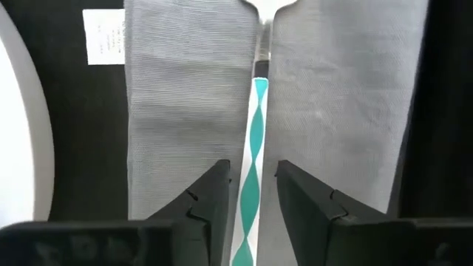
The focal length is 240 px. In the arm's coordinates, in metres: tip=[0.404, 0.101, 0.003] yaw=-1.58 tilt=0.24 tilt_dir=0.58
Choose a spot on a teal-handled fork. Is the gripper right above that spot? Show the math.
Teal-handled fork: pixel (254, 148)
Spot straight below the gripper: (257, 173)
Offset right in the image ≈ -0.001 m
Offset up in the image ≈ 0.012 m
Image right, in the arm's axes = (cos(yaw), sin(yaw)) = (cos(-1.58), sin(-1.58)) = (-0.009, -1.000)
Image up, in the arm's axes = (-sin(yaw), cos(yaw)) = (1.000, -0.009)
Move = offset right × image right + offset up × image up = -0.001 × (-0.009, -1.000) + 0.012 × (1.000, -0.009) = (0.012, 0.001) m
Target = tip + move = (0.404, 0.101) + (0.012, 0.001) = (0.416, 0.102) m
Distance to move = √(0.012² + 0.001²) = 0.012 m
Lined up (within 0.02 m)? 0.012 < 0.02, so yes
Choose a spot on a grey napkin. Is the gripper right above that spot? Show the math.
Grey napkin: pixel (177, 111)
Spot straight below the gripper: (257, 173)
Offset right in the image ≈ -0.033 m
Offset up in the image ≈ 0.028 m
Image right, in the arm's axes = (cos(yaw), sin(yaw)) = (cos(-1.58), sin(-1.58)) = (-0.009, -1.000)
Image up, in the arm's axes = (-sin(yaw), cos(yaw)) = (1.000, -0.009)
Move = offset right × image right + offset up × image up = -0.033 × (-0.009, -1.000) + 0.028 × (1.000, -0.009) = (0.028, 0.033) m
Target = tip + move = (0.404, 0.101) + (0.028, 0.033) = (0.432, 0.134) m
Distance to move = √(0.028² + 0.033²) = 0.043 m
Lined up (within 0.02 m)? 0.043 ≥ 0.02, so no
